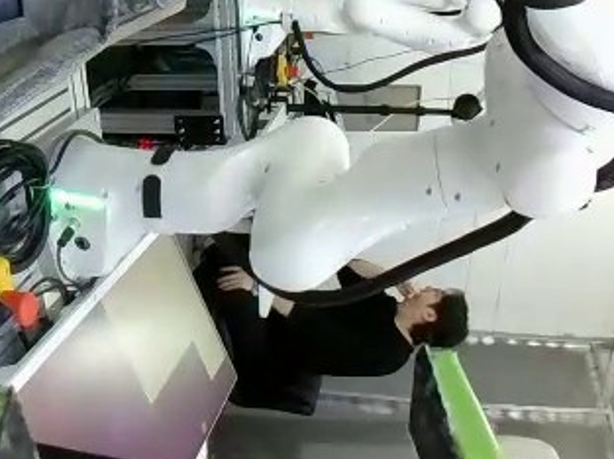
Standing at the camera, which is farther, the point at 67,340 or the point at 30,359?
the point at 67,340

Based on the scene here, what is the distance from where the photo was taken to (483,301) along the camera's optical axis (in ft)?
12.968

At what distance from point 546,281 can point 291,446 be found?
67.85 inches

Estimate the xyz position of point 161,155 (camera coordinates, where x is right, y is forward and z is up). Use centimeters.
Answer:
(-18.9, 91.3, 9.7)

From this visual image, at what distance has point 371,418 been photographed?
333.1cm

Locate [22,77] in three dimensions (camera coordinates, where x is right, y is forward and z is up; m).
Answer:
(-0.200, 0.465, 0.108)

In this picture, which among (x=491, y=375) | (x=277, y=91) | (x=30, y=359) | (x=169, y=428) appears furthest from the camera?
(x=491, y=375)

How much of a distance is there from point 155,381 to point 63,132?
1.380 feet

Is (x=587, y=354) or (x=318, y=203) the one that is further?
(x=587, y=354)

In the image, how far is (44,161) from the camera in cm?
83.5

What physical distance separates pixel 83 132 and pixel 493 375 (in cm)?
336.4

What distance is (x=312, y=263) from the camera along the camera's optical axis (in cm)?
82.9

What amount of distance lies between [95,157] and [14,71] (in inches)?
17.53

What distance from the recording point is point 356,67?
3045 millimetres

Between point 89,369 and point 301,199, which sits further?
point 89,369

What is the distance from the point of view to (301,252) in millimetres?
825

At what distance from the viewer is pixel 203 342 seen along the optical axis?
1.266 meters

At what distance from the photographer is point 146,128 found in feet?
6.728

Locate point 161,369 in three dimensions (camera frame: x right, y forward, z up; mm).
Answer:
(-231, 1117, -229)

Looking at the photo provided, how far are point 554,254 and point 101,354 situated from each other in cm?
326.5

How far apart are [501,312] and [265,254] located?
11.063 feet

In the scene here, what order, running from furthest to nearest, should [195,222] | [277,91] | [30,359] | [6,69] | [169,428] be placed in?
[277,91] → [169,428] → [195,222] → [30,359] → [6,69]

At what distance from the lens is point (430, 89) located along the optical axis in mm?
2786
